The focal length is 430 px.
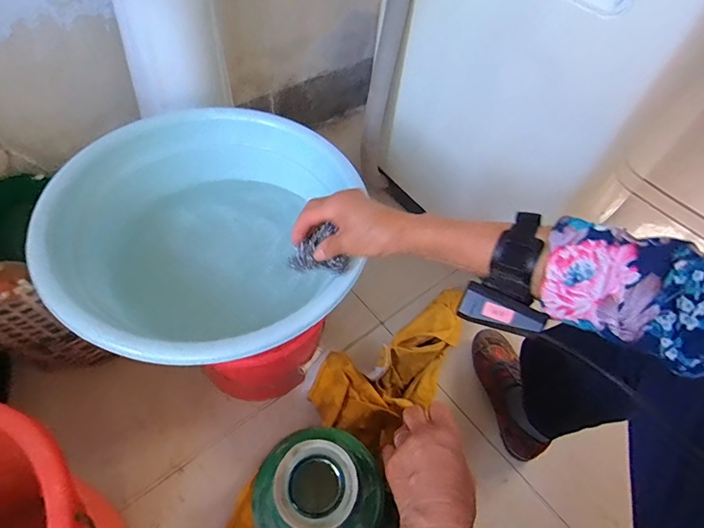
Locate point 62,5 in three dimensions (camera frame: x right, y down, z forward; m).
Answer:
(-0.442, -0.396, 0.653)

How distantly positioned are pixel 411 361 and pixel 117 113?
0.696 meters

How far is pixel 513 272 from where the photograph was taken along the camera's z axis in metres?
0.354

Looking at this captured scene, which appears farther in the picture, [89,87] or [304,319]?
[89,87]

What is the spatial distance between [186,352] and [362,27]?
923 millimetres

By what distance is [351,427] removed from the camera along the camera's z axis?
2.163 feet

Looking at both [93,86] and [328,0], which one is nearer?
[93,86]

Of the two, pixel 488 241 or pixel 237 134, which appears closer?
pixel 488 241

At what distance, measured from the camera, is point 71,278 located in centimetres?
45.8

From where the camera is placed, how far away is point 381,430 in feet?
2.144

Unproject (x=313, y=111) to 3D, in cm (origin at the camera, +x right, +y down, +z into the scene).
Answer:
(-10.3, -41.0, 114.5)

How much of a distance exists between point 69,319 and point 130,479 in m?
0.381

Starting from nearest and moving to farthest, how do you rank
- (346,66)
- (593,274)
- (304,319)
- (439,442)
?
1. (593,274)
2. (439,442)
3. (304,319)
4. (346,66)

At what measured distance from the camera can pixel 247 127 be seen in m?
0.604

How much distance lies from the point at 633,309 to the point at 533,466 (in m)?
0.528

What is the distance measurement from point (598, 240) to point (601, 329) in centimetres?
6.9

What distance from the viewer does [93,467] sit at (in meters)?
0.664

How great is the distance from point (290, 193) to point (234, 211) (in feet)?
0.293

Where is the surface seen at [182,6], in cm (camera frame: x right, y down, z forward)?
(-23.2, -35.3, 58.5)

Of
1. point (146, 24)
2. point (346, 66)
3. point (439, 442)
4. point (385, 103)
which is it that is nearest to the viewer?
point (439, 442)

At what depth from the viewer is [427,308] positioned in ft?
2.582

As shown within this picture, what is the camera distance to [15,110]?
2.281ft

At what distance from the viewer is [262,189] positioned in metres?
0.660
